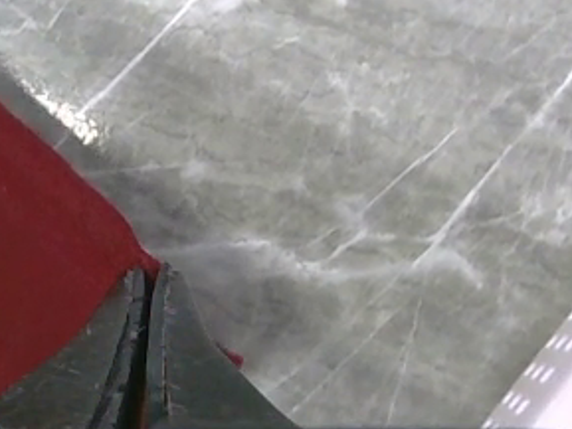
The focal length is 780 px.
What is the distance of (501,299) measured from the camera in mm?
274

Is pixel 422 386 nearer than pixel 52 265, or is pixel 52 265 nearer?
pixel 52 265

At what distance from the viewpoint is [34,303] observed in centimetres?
24.6

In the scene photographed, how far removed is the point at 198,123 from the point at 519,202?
11.2cm

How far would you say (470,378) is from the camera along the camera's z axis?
272 mm

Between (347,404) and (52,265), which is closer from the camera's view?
(52,265)

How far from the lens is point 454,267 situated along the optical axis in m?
0.27

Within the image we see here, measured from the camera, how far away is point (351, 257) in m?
0.27

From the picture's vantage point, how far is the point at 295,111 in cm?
27.0

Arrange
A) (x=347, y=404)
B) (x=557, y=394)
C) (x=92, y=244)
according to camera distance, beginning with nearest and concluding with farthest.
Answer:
(x=557, y=394), (x=92, y=244), (x=347, y=404)

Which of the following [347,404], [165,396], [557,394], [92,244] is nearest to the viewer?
[165,396]

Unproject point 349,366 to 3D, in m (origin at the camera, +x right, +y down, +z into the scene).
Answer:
(0.021, 0.051, 0.269)

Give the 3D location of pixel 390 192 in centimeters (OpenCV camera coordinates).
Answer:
(3.5, -0.8, 27.2)

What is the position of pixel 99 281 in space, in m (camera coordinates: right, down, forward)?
(-0.060, 0.022, 0.246)

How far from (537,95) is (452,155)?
35 millimetres

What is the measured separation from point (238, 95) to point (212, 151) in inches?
0.83

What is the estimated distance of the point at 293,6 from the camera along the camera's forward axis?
271 millimetres

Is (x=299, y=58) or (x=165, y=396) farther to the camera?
(x=299, y=58)

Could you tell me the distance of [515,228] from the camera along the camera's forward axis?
27.4 centimetres

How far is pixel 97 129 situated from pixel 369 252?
102mm

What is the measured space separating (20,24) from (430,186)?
15.3cm

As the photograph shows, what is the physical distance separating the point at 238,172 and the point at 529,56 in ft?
0.35

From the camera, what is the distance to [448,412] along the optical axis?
27.1 centimetres
